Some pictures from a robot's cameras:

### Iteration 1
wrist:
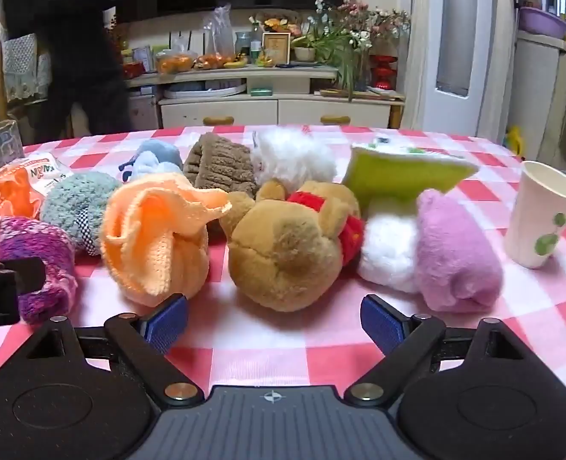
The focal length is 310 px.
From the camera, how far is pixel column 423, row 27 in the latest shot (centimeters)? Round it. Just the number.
102

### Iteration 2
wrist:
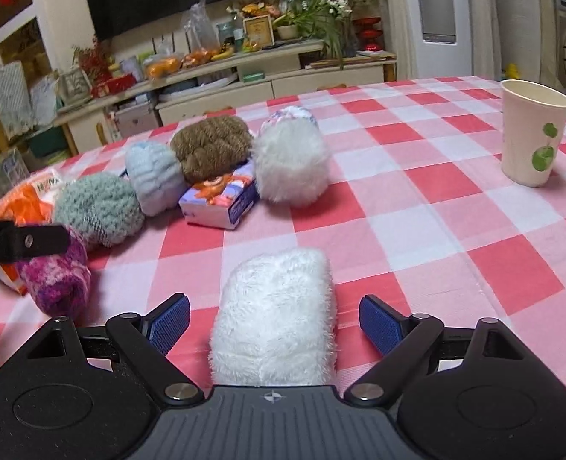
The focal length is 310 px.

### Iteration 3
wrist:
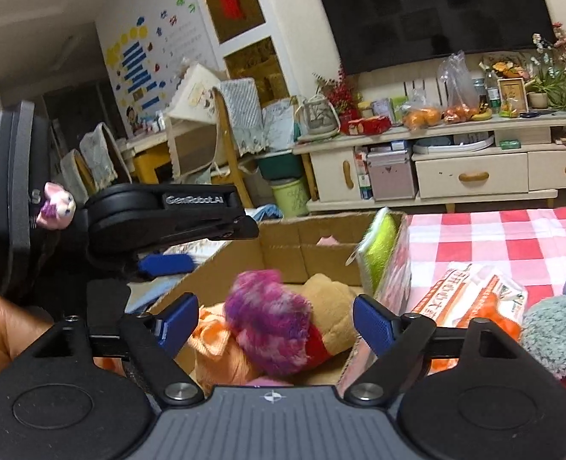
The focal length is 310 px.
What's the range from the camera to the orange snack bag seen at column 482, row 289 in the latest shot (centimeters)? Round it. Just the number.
21

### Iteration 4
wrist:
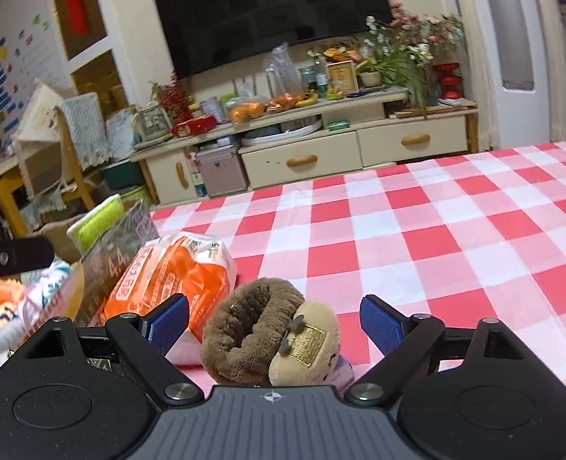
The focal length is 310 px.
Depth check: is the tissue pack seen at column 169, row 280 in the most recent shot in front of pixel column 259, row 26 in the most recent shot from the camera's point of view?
Yes
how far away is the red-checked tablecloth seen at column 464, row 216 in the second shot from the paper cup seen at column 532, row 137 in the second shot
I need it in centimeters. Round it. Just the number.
9
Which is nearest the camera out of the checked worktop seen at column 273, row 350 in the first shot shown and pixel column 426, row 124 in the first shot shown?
checked worktop seen at column 273, row 350 in the first shot shown
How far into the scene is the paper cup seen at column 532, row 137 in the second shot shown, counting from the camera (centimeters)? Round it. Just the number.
18
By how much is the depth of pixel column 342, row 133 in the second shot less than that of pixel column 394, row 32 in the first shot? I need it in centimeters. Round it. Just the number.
80
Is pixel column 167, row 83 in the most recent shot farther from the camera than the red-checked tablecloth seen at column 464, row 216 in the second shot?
Yes
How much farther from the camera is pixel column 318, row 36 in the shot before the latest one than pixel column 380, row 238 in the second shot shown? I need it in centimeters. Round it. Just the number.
122
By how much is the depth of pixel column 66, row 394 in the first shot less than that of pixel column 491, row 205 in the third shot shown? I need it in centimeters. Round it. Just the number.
108
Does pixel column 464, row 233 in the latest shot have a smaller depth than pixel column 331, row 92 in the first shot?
Yes
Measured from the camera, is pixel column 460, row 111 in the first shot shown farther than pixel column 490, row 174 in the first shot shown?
Yes
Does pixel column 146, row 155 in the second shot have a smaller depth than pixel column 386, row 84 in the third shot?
Yes
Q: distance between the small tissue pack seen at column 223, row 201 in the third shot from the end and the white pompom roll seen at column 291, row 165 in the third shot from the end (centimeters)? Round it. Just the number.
6
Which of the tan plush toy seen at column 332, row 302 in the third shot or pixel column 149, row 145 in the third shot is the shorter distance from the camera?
tan plush toy seen at column 332, row 302 in the third shot
